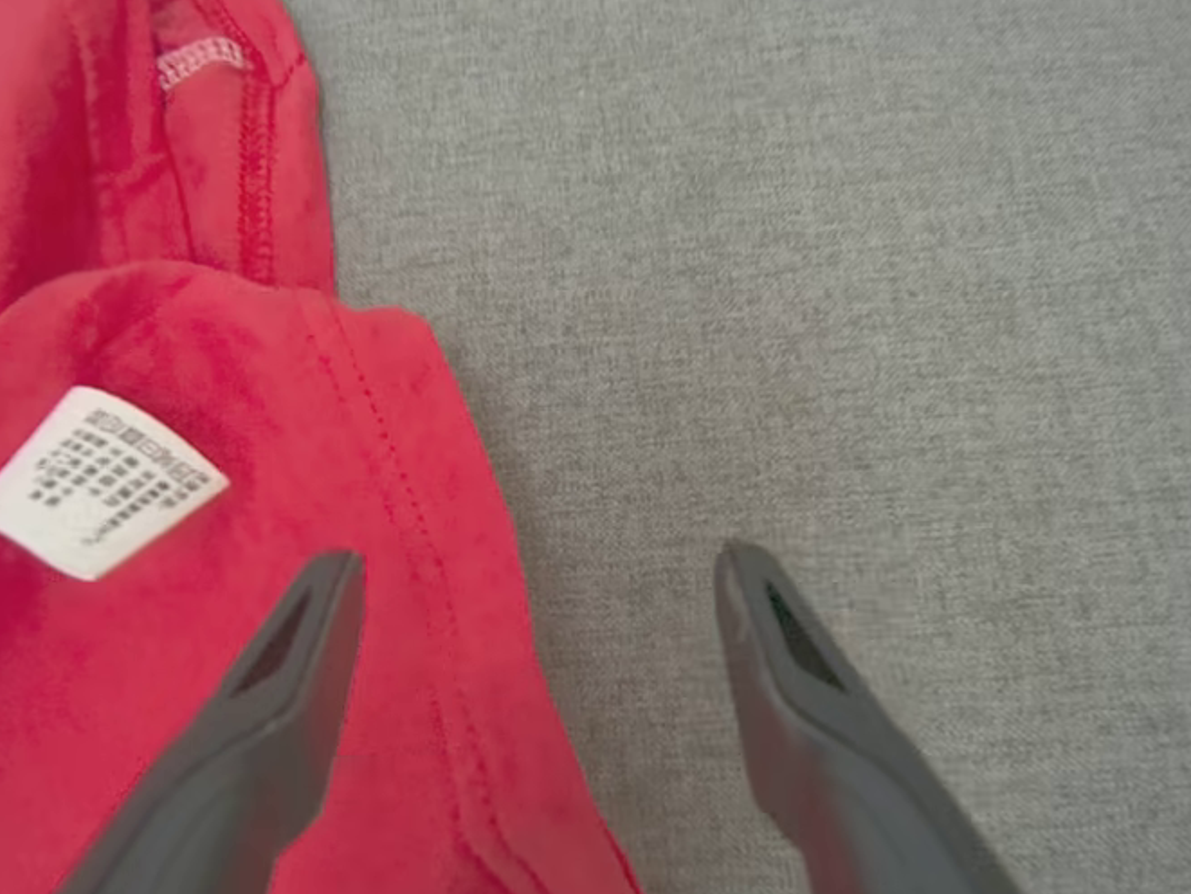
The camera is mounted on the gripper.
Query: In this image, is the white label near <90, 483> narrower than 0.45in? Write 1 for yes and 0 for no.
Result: 0
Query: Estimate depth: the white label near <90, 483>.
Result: Close to 5in.
